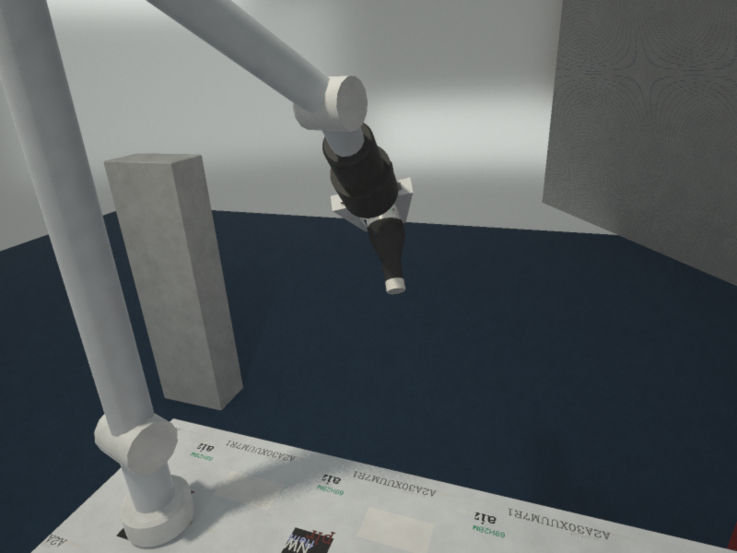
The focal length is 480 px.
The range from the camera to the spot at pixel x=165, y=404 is 2226 mm.
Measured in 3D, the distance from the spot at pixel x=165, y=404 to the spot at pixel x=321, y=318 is 1010 mm.
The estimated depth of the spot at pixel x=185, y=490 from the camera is 530 mm.
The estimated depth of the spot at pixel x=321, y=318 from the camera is 2924 mm.
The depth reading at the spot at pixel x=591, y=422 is 1990 mm.
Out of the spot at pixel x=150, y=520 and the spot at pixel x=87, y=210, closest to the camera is the spot at pixel x=87, y=210.
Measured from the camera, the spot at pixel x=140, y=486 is 489 mm away.
